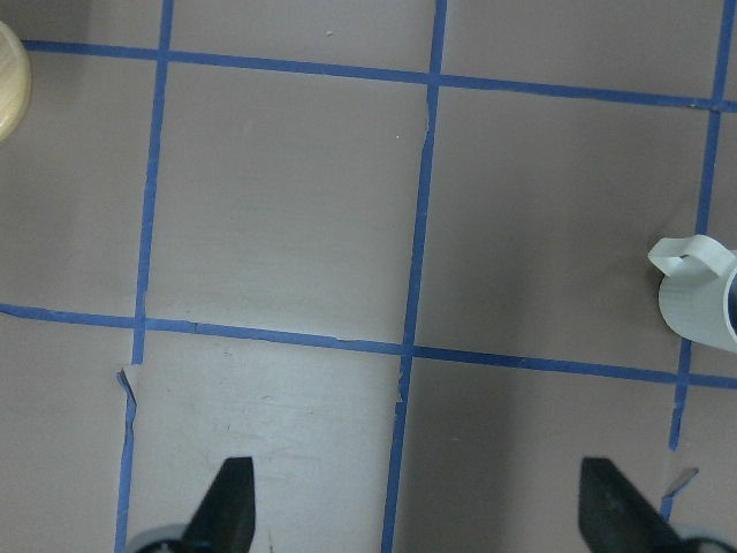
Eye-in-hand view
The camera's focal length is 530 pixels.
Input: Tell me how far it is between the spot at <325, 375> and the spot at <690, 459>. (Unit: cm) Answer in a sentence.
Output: The direct distance between the spot at <325, 375> and the spot at <690, 459> works out to 33 cm.
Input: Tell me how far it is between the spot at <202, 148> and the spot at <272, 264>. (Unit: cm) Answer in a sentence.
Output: The direct distance between the spot at <202, 148> and the spot at <272, 264> works out to 12 cm.
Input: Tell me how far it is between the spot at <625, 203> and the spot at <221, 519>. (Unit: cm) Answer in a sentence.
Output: The direct distance between the spot at <625, 203> and the spot at <221, 519> works out to 44 cm.
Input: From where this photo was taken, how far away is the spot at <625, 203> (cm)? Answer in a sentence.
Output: The depth of the spot at <625, 203> is 46 cm.
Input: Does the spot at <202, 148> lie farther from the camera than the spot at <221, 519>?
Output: yep
